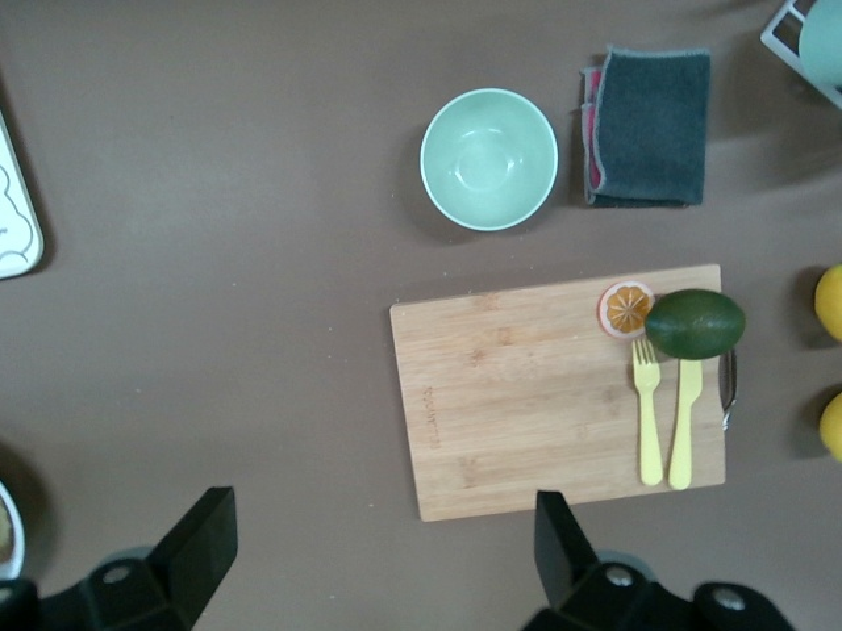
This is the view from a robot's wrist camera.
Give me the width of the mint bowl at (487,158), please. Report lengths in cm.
About 11.9 cm, judging by the image.
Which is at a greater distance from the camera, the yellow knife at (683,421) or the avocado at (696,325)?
The yellow knife is deeper.
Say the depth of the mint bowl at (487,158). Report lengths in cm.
The mint bowl at (487,158) sits about 48.0 cm away.
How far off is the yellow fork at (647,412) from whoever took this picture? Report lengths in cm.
Roughly 51.7 cm from the viewpoint.
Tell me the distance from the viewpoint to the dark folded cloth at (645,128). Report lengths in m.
The camera is 0.469 m from the dark folded cloth at (645,128).
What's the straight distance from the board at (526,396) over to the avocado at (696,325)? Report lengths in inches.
Best guess: 6.7 in.
